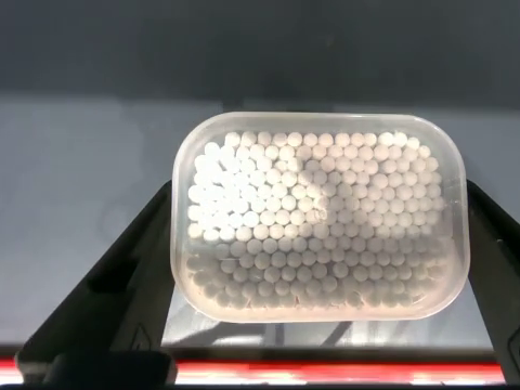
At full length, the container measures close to 8.8 cm.
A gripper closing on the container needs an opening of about 6.2 cm.
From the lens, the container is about 10.9 cm away.
